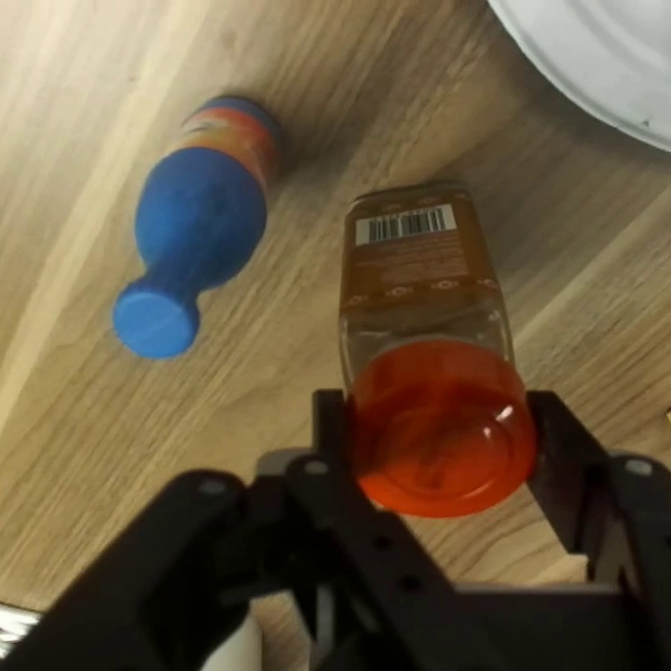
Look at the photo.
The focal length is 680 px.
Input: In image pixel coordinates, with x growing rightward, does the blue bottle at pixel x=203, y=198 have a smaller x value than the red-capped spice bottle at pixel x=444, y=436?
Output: Yes.
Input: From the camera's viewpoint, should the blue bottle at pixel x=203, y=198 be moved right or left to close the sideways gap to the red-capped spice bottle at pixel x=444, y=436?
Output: Right.
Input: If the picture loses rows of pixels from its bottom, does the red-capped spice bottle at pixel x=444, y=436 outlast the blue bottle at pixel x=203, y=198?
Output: No.
